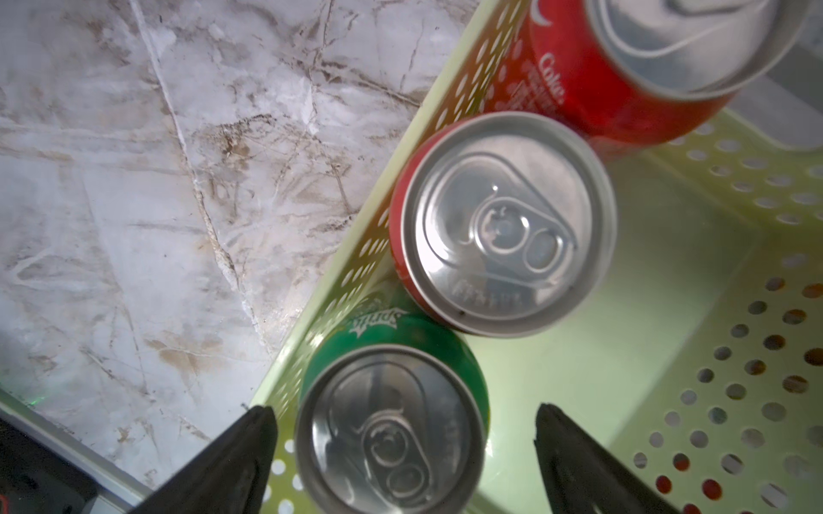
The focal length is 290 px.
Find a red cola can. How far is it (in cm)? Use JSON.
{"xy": [504, 209], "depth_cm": 7.6}
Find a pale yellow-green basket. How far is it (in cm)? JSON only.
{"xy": [681, 366], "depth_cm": 17.9}
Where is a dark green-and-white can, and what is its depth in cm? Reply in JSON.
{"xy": [392, 418], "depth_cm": 8.2}
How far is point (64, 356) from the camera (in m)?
0.22
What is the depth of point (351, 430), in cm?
8.3
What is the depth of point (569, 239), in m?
0.08
